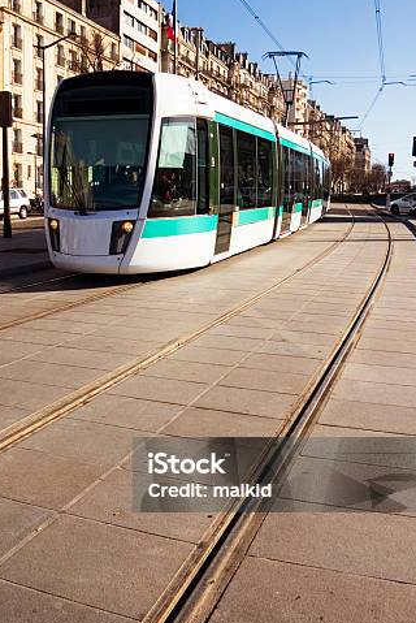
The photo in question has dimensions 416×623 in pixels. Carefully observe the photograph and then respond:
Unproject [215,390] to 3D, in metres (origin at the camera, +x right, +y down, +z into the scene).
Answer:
(0.06, 0.66, 5.85)

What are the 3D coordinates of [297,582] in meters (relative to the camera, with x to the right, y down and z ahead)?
(0.38, 1.16, 3.02)

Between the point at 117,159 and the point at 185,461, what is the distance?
7.67m

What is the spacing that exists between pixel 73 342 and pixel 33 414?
8.10ft

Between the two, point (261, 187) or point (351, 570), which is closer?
point (351, 570)

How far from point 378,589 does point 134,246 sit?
8.72 m

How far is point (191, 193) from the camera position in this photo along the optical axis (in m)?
12.0

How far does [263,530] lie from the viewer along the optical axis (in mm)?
3505

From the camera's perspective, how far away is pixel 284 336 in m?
8.09

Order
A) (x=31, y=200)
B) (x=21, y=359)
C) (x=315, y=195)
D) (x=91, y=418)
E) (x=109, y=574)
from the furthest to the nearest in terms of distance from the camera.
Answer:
(x=31, y=200)
(x=315, y=195)
(x=21, y=359)
(x=91, y=418)
(x=109, y=574)

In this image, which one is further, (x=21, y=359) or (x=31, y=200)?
(x=31, y=200)

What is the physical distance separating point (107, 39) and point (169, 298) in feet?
206

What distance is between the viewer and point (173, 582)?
2984 millimetres

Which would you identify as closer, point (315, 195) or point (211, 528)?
point (211, 528)

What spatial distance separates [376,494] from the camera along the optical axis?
154 inches

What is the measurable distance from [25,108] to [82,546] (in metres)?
56.8

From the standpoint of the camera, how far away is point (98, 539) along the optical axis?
3.33m

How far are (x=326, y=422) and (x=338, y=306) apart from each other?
5326 millimetres

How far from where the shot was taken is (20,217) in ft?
131

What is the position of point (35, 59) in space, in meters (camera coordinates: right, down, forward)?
(-13.83, -20.22, 57.60)

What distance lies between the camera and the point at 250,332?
8282 mm

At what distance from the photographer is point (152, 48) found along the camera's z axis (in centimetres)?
7642

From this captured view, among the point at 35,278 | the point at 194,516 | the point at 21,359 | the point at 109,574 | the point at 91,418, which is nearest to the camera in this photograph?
the point at 109,574
